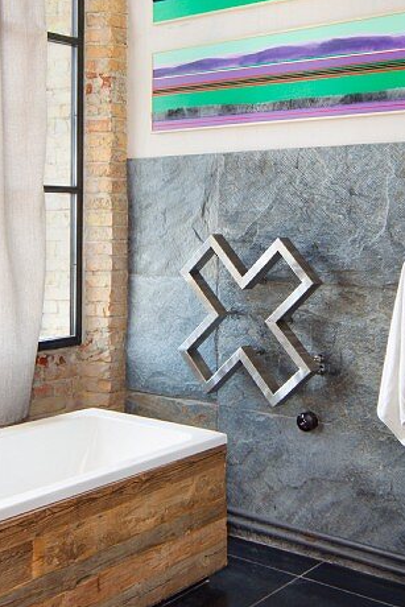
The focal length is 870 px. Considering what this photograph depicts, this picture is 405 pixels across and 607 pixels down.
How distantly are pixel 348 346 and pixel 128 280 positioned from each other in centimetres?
119

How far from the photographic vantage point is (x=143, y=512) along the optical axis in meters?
2.91

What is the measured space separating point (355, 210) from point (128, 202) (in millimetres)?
1213

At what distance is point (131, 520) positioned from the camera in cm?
287

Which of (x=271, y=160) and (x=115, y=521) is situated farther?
(x=271, y=160)

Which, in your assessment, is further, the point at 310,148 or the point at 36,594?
the point at 310,148

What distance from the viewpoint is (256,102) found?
139 inches

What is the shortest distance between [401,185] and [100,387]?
1.68 metres

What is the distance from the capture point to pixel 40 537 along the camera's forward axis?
8.40ft

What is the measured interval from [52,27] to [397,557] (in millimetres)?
2696

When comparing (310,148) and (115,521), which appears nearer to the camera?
(115,521)

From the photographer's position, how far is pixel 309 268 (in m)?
3.33

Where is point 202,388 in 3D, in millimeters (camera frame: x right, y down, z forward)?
(0, 358, 3805)

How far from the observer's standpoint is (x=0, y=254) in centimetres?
350

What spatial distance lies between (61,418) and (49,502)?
3.22ft

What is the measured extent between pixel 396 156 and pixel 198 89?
3.29 feet

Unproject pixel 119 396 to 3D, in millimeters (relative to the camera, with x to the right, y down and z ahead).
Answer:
(-385, 422, 4100)

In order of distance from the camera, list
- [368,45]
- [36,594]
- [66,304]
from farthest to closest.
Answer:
[66,304], [368,45], [36,594]

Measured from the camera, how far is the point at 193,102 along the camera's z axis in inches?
148

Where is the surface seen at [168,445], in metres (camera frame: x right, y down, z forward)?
(-0.12, 0.49, 3.10)

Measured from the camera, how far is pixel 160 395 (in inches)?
157

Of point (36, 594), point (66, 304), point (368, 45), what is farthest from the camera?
point (66, 304)

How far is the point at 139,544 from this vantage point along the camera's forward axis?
291cm
